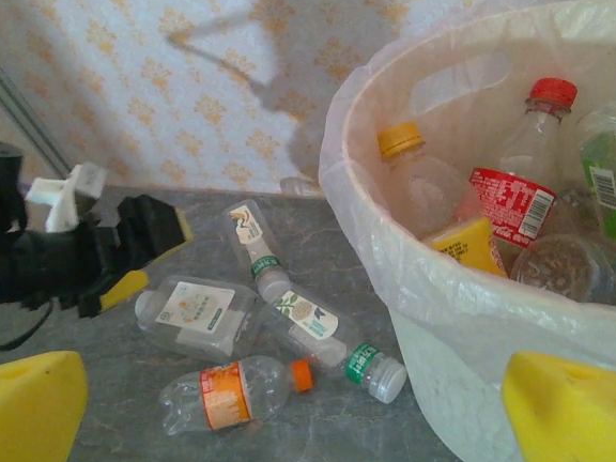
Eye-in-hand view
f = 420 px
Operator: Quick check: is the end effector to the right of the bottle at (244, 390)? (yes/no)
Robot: yes
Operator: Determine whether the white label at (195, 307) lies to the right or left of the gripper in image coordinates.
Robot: left
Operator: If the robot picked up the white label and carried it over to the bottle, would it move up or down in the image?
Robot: down
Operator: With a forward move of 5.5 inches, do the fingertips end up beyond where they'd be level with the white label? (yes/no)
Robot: no
